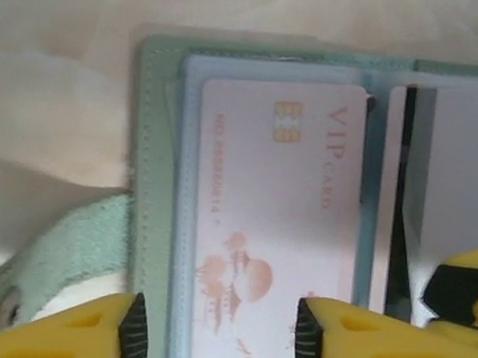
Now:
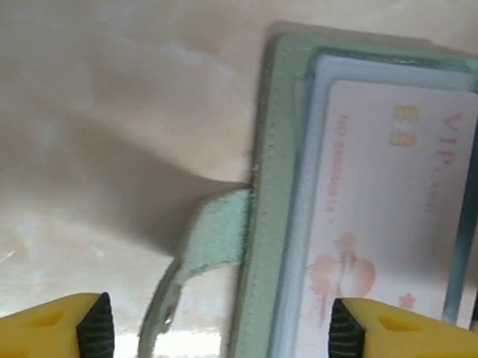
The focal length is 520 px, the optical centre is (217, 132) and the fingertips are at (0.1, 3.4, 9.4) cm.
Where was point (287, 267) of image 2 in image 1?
[175, 271]
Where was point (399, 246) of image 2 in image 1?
[296, 245]
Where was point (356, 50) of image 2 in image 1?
[231, 49]
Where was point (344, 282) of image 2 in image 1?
[238, 283]
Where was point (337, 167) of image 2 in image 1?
[219, 167]
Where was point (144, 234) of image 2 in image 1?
[11, 247]
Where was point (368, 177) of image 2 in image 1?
[253, 175]
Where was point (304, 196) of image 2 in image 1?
[186, 198]
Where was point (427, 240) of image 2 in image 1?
[326, 237]
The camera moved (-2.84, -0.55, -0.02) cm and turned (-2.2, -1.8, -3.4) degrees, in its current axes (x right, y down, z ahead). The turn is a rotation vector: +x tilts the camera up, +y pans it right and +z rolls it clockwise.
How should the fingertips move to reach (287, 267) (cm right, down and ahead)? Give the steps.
Match in image 1: (175, 271)
Lens distortion: small
Without the rotation = (175, 271) rotated by (2.2, 1.8, 3.4) degrees = (184, 247)
Parallax in x = 184 - 287 = -103 px
Pixels from centre = 184 - 217 = -33 px
Depth = (focal length · move right - pixels from centre · move ahead) / parallax = (520 · (-2.84) - (-33) · (-0.02)) / (-103) = (-1476.8 - 0.66) / (-103) = -1477.46 / (-103) = 14.3 cm
Right of the camera = (x - centre x) · depth / focal length = (287 - 217) · 14.3 / 520 = 1.9 cm
Down from the camera = (y - centre y) · depth / focal length = (267 - 132) · 14.3 / 520 = 3.7 cm
Offset = (right, down, depth) - fingertips = (1.9, 3.7, 14.3) - (0.1, 3.4, 9.4) = (1.8, 0.3, 4.9) cm
Between the fingers? no
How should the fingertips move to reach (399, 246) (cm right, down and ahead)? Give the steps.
Match in image 1: (296, 245)
Lens distortion: small
Without the rotation = (296, 245) rotated by (2.2, 1.8, 3.4) degrees = (306, 230)
Parallax in x = 306 - 399 = -93 px
Pixels from centre = 306 - 217 = 89 px
Depth = (focal length · move right - pixels from centre · move ahead) / parallax = (520 · (-2.84) - 89 · (-0.02)) / (-93) = (-1476.8 - (-1.78)) / (-93) = -1475.02 / (-93) = 15.9 cm
Right of the camera = (x - centre x) · depth / focal length = (399 - 217) · 15.9 / 520 = 5.6 cm
Down from the camera = (y - centre y) · depth / focal length = (246 - 132) · 15.9 / 520 = 3.5 cm
Offset = (right, down, depth) - fingertips = (5.6, 3.5, 15.9) - (0.1, 3.4, 9.4) = (5.5, 0.1, 6.5) cm
Between the fingers? no
